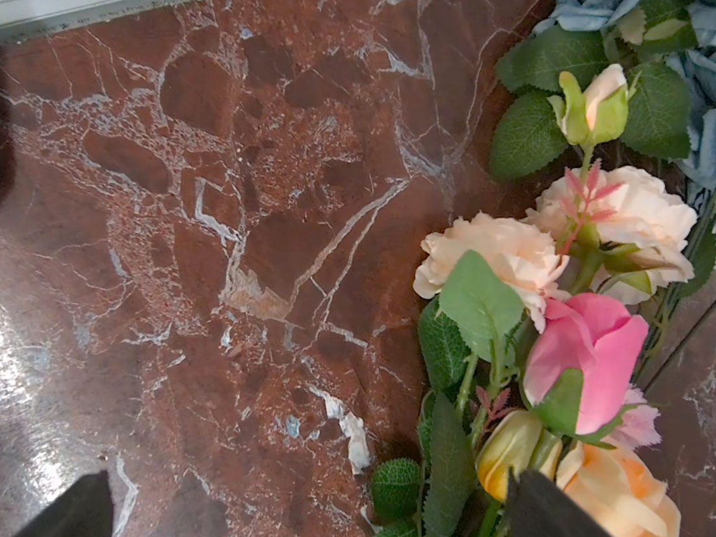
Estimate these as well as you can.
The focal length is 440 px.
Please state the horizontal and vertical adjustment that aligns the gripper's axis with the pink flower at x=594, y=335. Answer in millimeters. 116 mm right, then 23 mm down
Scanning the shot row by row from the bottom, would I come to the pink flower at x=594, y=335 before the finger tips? no
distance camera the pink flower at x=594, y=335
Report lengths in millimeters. 180 mm
